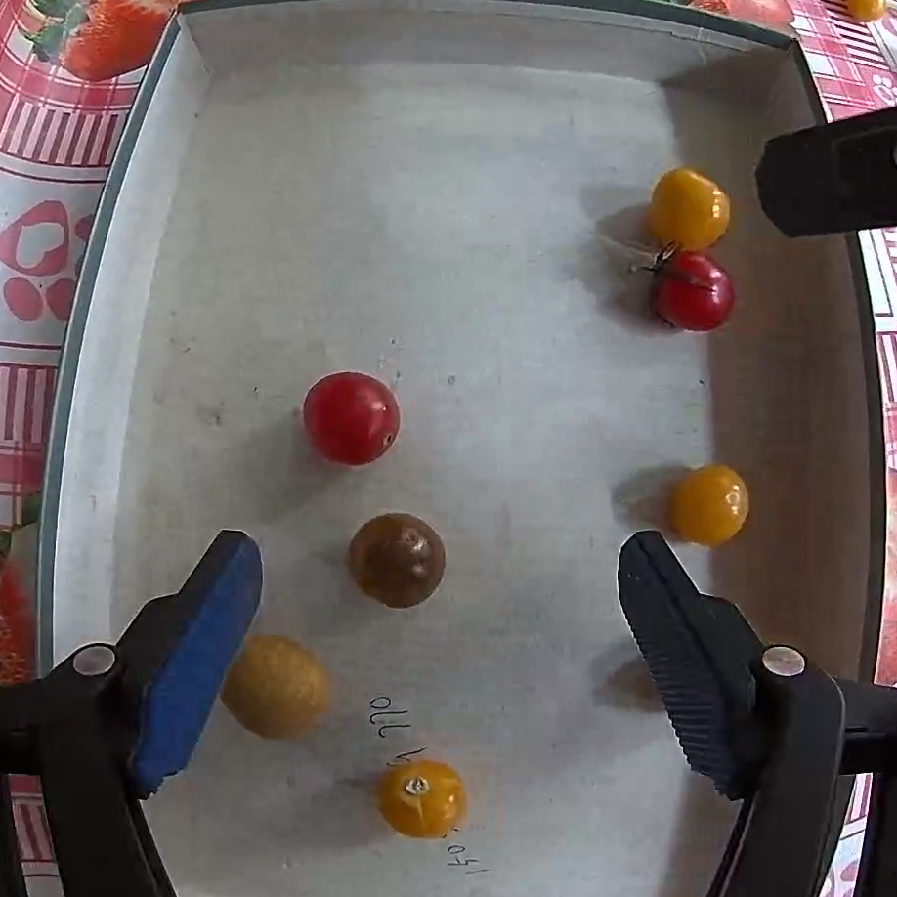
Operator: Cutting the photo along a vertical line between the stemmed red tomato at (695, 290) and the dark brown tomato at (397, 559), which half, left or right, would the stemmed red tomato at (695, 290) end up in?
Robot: Right
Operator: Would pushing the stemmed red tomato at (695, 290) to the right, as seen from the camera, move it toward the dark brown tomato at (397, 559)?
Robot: No
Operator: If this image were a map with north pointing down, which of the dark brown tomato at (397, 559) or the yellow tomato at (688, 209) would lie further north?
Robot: The dark brown tomato
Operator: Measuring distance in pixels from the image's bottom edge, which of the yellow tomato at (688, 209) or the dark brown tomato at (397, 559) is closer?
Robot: The dark brown tomato
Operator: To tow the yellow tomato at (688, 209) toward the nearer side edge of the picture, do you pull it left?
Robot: No
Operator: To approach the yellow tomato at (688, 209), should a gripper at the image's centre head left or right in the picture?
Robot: Right
